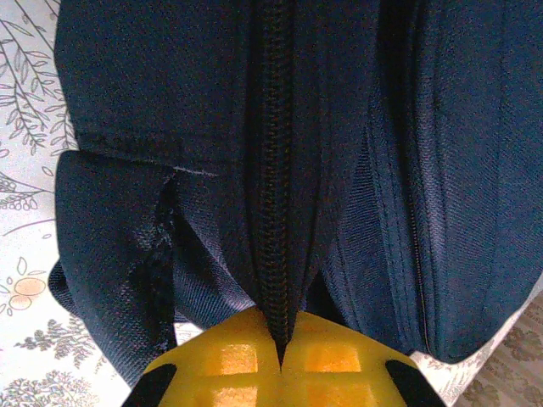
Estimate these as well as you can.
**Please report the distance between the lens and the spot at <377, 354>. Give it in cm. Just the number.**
6.6

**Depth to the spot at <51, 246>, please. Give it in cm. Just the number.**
16.6

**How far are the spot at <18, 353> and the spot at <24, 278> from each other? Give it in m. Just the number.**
0.048

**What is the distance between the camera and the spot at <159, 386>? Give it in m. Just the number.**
0.058

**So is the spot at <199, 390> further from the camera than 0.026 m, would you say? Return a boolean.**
true

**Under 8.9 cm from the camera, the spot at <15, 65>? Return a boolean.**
false

